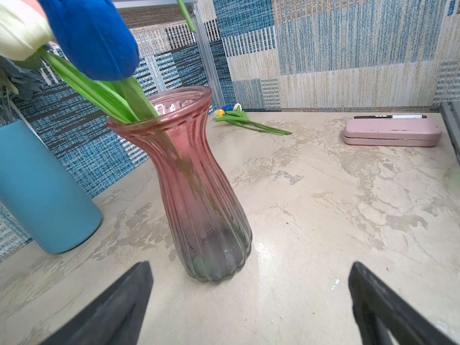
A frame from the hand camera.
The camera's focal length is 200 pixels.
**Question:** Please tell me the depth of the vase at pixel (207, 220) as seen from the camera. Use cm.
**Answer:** 22.8

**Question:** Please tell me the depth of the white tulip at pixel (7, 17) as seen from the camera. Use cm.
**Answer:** 12.0

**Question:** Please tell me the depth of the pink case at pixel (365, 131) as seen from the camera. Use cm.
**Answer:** 43.9

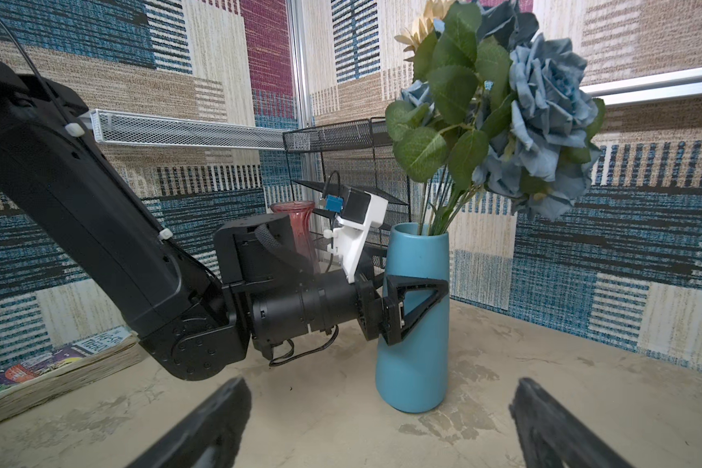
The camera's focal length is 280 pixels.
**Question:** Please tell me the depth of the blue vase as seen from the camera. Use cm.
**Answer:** 32.9

